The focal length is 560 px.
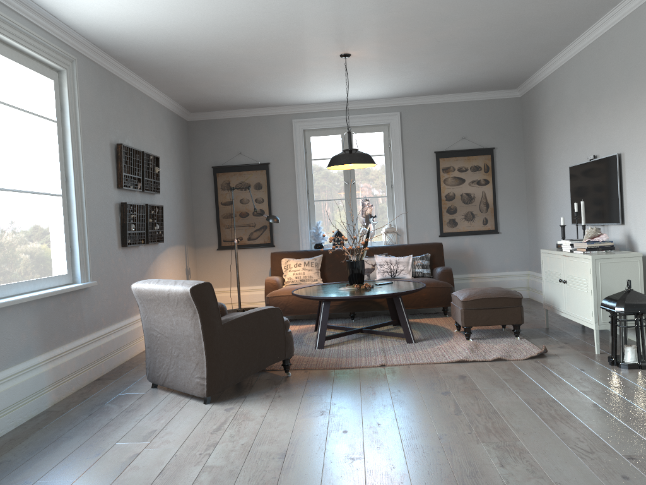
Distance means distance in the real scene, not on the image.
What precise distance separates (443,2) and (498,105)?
3458 mm

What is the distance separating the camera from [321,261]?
22.5ft

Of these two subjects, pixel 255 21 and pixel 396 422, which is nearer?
pixel 396 422

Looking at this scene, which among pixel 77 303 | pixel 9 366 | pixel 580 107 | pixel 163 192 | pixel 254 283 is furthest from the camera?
pixel 254 283

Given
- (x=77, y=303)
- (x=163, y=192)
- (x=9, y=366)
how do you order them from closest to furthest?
(x=9, y=366)
(x=77, y=303)
(x=163, y=192)

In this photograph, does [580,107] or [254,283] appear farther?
[254,283]

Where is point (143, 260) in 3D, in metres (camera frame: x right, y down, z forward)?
(-1.84, 0.22, 5.72)

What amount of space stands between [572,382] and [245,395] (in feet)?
7.04

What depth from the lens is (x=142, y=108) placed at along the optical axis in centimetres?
596

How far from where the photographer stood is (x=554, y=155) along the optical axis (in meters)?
6.29

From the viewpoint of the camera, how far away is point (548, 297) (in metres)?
5.26

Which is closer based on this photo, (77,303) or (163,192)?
(77,303)

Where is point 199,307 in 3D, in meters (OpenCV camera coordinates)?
(-0.79, 0.43, 3.56)

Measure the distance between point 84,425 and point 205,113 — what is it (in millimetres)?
5031

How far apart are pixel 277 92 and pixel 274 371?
364 cm

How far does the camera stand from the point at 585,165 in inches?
213

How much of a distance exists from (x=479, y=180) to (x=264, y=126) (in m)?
2.95

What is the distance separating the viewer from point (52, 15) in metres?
4.02

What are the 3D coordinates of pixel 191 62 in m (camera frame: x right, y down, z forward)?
(-1.25, -1.68, 5.32)

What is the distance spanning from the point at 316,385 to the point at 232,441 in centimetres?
105

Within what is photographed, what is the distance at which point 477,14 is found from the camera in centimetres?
452

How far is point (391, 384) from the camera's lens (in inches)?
150

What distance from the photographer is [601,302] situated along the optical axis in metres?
4.05
